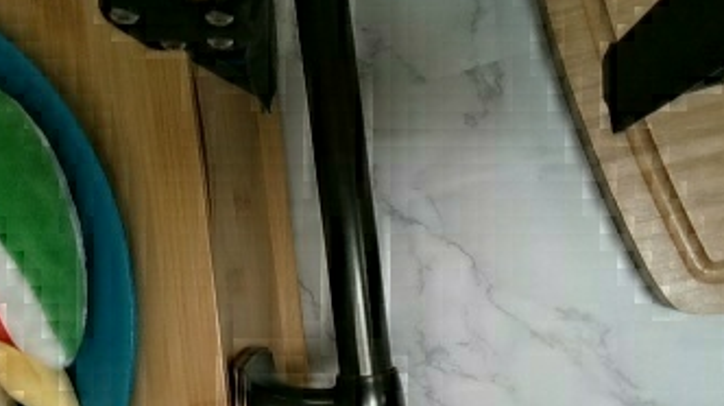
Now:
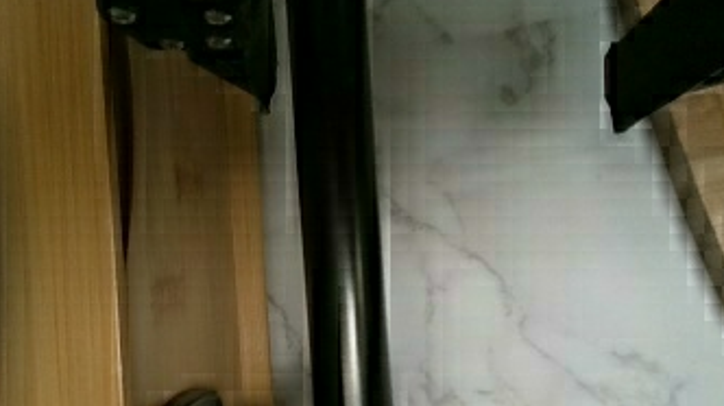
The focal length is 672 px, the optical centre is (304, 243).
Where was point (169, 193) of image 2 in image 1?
[230, 210]
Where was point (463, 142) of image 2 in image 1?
[438, 157]
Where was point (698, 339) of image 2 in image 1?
[619, 295]
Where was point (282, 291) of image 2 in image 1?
[308, 276]
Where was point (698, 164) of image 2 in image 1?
[608, 165]
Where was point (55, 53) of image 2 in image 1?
[165, 130]
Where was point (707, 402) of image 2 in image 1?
[628, 342]
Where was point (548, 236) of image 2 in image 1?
[505, 225]
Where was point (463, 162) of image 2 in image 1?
[439, 172]
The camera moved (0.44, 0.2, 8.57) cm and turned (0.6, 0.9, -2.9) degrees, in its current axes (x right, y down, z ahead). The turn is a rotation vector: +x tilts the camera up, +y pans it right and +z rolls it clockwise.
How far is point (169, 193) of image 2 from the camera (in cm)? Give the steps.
In image 1: (230, 210)
Lens distortion: small
Corrected for the turn = (230, 210) rotated by (-0.6, -0.9, 2.9) degrees = (221, 213)
Parallax in x = 221 - 169 = 52 px
Pixels from centre = 221 - 304 = -83 px
Depth = (focal length × move right - pixels from centre × move ahead) / parallax = (672 × 0.44 - (-83) × 8.57) / 52 = (295.68 - (-711.31)) / 52 = 1006.99 / 52 = 19.4 cm
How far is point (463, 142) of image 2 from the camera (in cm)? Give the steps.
In image 1: (438, 157)
Lens distortion: small
Corrected for the turn = (438, 157) rotated by (-0.6, -0.9, 2.9) degrees = (431, 171)
Parallax in x = 431 - 463 = -32 px
Pixels from centre = 431 - 304 = 127 px
Depth = (focal length × move right - pixels from centre × move ahead) / parallax = (672 × 0.44 - 127 × 8.57) / (-32) = (295.68 - 1088.39) / (-32) = -792.71 / (-32) = 24.8 cm
